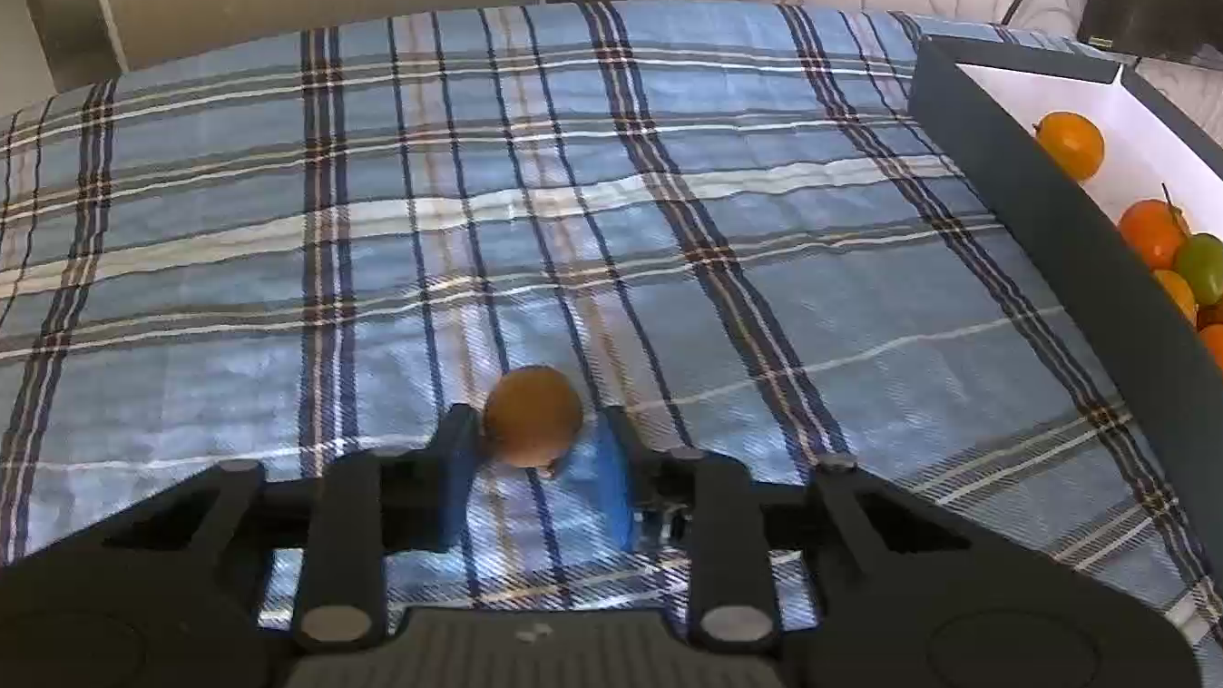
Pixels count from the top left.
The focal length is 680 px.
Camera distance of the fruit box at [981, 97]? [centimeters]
Somewhere near 23.8 centimeters.
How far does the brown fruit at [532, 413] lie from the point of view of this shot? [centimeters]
Around 15.5 centimeters.
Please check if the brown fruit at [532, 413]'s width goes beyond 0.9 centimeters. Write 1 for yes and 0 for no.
1
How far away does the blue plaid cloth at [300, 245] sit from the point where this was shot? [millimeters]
Close to 225 millimeters.
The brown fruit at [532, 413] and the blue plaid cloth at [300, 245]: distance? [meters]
Looks like 0.115 meters.
